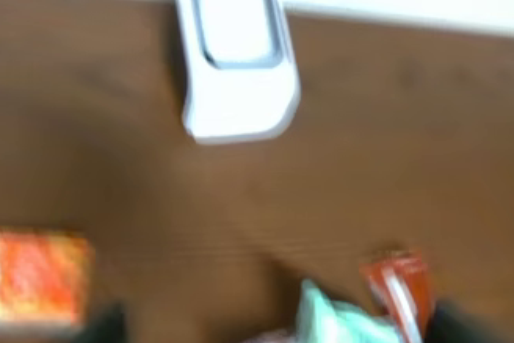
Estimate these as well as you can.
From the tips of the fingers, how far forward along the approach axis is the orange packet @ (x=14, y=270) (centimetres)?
15.4 cm.

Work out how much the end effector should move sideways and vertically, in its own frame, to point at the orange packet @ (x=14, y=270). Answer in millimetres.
You'd move 147 mm to the left and 117 mm down.

